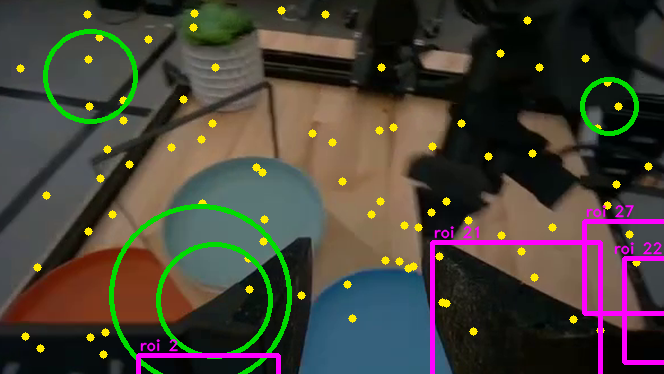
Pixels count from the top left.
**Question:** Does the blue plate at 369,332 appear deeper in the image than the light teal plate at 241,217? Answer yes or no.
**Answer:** no

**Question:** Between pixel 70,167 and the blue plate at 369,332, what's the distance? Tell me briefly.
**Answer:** Straight line: 1.816 meters.

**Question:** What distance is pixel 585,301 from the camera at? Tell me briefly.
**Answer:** Roughly 0.456 meters.

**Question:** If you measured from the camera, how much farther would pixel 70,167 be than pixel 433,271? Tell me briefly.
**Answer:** Looks like 1.577 meters.

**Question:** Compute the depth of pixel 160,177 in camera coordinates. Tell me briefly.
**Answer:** 0.552 meters or so.

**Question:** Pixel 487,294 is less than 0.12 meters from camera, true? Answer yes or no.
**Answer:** yes

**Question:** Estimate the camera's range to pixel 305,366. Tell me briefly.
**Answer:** 0.319 meters from the camera.

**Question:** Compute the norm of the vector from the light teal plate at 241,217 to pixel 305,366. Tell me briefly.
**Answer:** My estimate is 0.191 meters.

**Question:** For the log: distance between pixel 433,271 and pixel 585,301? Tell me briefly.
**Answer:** Around 0.486 meters.

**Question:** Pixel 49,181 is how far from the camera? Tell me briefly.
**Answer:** Around 1.616 meters.

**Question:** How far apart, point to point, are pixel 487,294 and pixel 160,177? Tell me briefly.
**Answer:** Close to 0.563 meters.

